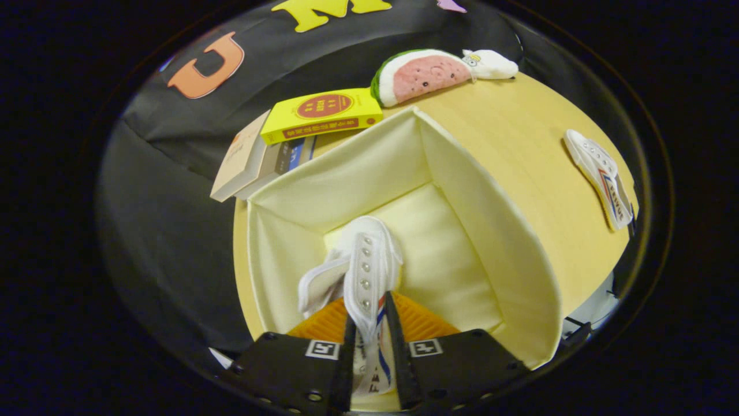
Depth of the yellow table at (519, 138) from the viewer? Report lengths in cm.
25.8cm.
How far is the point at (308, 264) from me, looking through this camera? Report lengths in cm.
It's 21.3cm away.
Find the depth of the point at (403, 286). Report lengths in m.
Approximately 0.230m.
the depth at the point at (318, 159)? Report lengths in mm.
About 161mm from the camera.
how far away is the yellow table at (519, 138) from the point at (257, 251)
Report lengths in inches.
roughly 18.5in
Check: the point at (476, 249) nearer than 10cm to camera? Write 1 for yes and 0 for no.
0
